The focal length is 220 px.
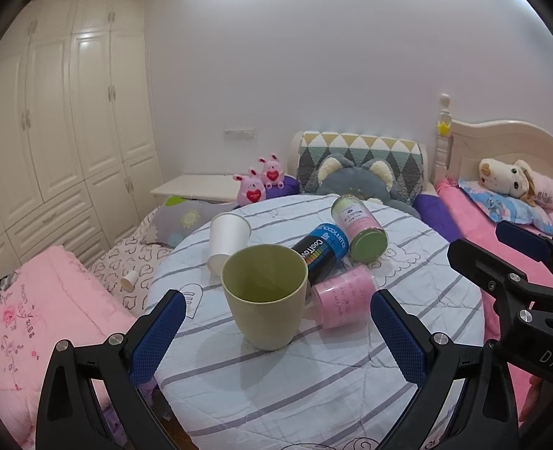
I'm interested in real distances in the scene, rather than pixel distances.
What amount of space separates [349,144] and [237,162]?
0.815 m

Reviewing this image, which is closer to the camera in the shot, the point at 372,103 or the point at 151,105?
the point at 372,103

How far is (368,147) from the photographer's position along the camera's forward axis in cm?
101.2

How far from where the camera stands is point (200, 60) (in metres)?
1.216

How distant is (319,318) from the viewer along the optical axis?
0.226 meters

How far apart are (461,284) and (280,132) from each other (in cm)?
127.6

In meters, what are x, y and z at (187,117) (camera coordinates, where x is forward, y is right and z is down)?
(1.499, -0.688, -0.833)

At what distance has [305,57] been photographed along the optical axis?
1006 millimetres

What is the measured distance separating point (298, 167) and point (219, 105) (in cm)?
76.0

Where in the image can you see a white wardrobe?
(63, 133)

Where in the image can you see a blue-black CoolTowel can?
(322, 249)

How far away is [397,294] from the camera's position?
264mm

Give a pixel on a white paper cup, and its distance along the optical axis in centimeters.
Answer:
(226,245), 31.4 centimeters

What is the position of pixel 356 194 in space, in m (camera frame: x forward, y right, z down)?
(0.923, 0.348, -0.132)

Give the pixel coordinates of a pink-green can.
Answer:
(357, 227)

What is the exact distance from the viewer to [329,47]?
92.6 centimetres

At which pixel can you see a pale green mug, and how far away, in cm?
(267, 296), 24.7 cm

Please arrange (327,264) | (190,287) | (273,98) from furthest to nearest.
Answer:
(273,98), (190,287), (327,264)

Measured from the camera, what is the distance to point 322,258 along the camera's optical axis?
0.916 ft

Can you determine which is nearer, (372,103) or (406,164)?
(406,164)

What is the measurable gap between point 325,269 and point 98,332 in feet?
2.063

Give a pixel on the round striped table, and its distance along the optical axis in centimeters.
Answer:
(281, 387), 17.6 centimeters

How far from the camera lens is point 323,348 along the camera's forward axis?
0.703 ft
